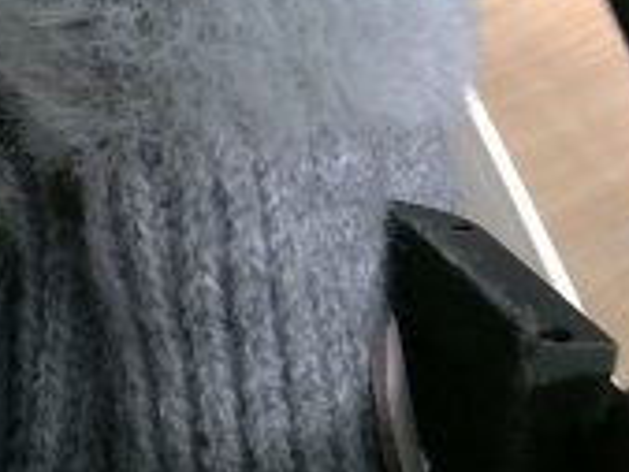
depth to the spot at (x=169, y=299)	77mm.
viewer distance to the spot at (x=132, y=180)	76mm.
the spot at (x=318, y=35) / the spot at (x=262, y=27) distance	7mm.
